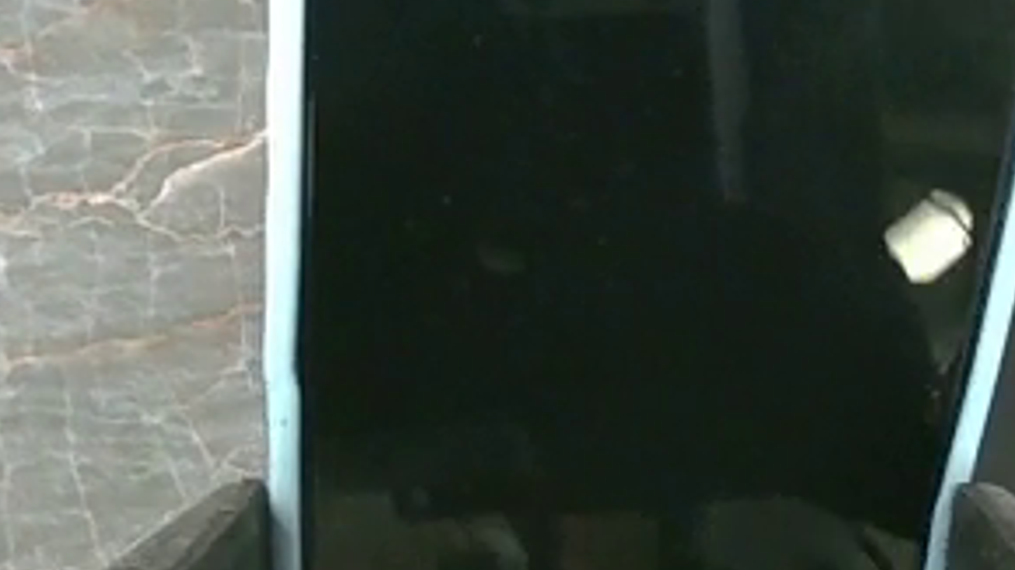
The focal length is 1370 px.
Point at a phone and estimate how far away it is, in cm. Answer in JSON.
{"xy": [666, 68], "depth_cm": 11.7}
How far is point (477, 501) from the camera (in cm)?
13.1
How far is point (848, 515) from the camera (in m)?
0.134
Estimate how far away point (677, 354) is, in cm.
12.6
